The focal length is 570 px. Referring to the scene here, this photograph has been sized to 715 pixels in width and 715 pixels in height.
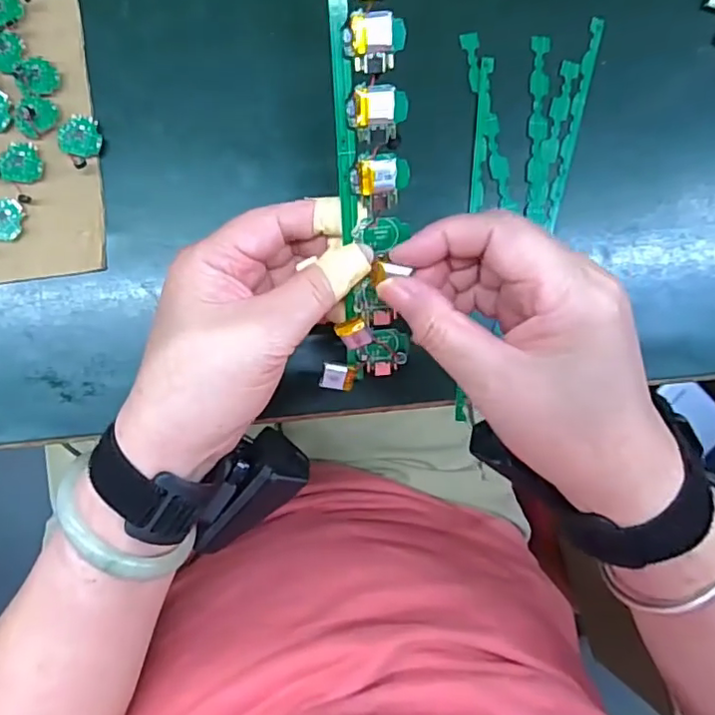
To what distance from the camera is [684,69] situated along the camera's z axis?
14.81 inches

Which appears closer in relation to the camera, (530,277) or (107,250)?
(530,277)

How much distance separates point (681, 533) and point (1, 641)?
30.2cm

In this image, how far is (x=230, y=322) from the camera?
0.230m

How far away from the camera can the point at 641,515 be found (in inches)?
9.63

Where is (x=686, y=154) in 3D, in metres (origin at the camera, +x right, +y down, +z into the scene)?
(0.204, -0.131, 0.379)

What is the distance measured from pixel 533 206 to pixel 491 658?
25.6 centimetres

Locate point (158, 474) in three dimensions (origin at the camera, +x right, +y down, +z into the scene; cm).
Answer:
(-8.4, 4.8, 23.5)

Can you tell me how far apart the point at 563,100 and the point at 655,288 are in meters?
0.131

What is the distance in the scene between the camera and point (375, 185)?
241mm

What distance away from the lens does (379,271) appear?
10.08 inches

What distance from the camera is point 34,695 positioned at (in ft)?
0.853

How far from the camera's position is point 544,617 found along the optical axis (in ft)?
1.325

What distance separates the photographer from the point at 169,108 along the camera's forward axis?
319 millimetres

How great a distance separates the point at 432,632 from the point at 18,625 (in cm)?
21.1

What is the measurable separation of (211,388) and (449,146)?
0.222 m

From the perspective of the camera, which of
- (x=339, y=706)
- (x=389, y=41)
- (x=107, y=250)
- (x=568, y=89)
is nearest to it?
(x=389, y=41)

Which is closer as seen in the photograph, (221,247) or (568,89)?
(221,247)

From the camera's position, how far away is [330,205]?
252 mm

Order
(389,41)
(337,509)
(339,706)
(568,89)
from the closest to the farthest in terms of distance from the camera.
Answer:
(389,41)
(339,706)
(568,89)
(337,509)

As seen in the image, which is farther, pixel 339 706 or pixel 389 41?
pixel 339 706

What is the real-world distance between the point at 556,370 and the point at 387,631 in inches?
7.34

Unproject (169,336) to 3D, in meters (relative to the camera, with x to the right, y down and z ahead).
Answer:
(-0.080, -0.010, 0.229)
